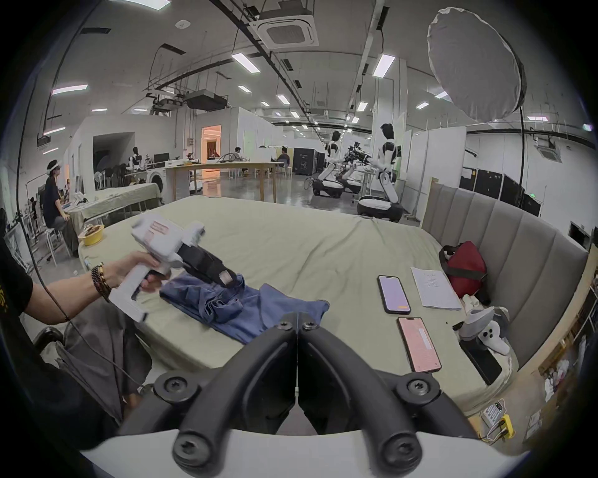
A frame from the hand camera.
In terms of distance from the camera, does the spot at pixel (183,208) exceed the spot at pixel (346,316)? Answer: yes
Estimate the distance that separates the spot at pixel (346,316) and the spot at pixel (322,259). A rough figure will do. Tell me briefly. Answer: About 10 inches.
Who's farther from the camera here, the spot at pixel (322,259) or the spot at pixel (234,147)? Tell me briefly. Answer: The spot at pixel (234,147) is more distant.
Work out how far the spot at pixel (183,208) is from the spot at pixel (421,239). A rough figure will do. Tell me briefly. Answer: Approximately 62 inches.
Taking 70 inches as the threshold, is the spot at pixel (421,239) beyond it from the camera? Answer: no
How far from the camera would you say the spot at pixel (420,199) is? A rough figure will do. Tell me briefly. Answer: Approximately 110 inches.
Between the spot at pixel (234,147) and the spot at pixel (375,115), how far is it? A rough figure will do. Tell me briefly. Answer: Close to 214 inches.
